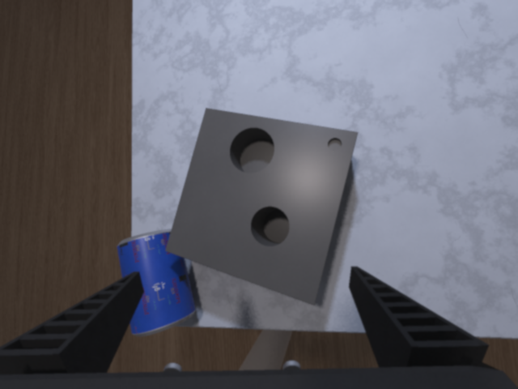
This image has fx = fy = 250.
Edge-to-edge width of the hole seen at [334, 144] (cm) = 1.3
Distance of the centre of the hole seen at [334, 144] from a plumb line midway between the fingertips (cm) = 11.6
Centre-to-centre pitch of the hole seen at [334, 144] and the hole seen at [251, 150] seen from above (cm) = 8.3
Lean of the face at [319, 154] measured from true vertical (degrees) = 90
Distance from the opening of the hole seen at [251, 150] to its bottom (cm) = 3.5
